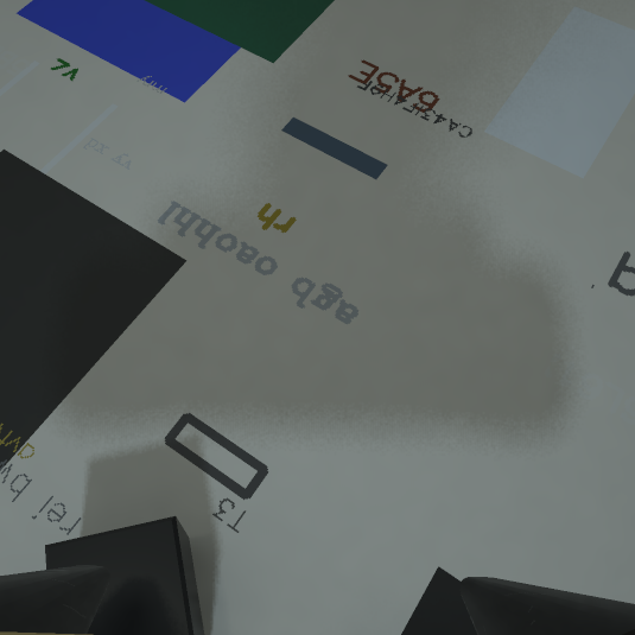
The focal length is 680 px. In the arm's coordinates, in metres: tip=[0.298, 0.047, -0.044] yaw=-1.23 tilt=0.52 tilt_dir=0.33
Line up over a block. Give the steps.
Block: at (139, 578)
Where the gripper would land: (281, 607)
Error right in the picture ~ -0.031 m
Error up in the picture ~ 0.002 m
Picture right, in the arm's axes = (cos(yaw), sin(yaw)) = (cos(-1.23), sin(-1.23)) = (0.334, -0.942)
Picture up, in the arm's axes = (-sin(yaw), cos(yaw)) = (0.942, 0.334)
Move = error right * picture right + error up * picture up = -0.031 * (0.334, -0.942) + 0.002 * (0.942, 0.334) = (-0.008, 0.030) m
Goal = tip + move = (0.298, 0.047) + (-0.008, 0.030) = (0.290, 0.077) m
Length of the move = sqrt((-0.008)**2 + 0.030**2) = 0.031 m
Lined up before the move (within 0.02 m)? 0.031 >= 0.02, so no
